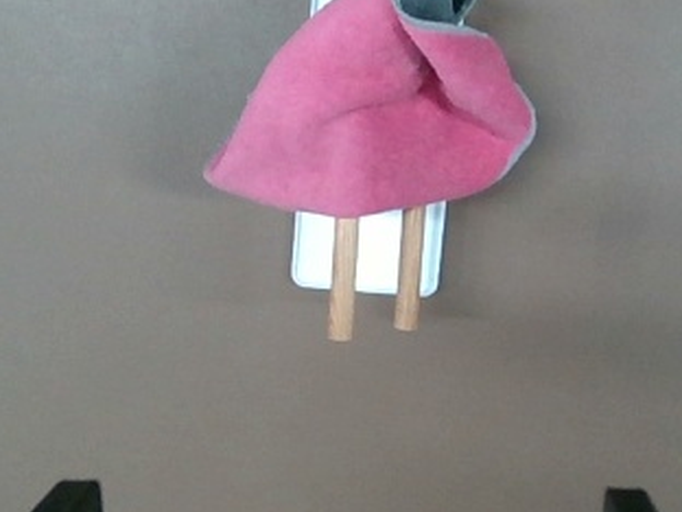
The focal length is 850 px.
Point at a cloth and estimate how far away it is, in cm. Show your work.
Pixel: (390, 106)
Endpoints: (300, 30), (465, 195)
Span in pixels = sqrt((465 - 300)**2 + (195 - 30)**2) = 233 px
Real span ~ 13.7 cm
Depth = focal length * real span / span in pixels = 850 * 13.7 / 233 = 50.0 cm
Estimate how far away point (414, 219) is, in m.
0.519
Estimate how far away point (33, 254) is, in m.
0.612
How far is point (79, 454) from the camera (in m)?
0.635
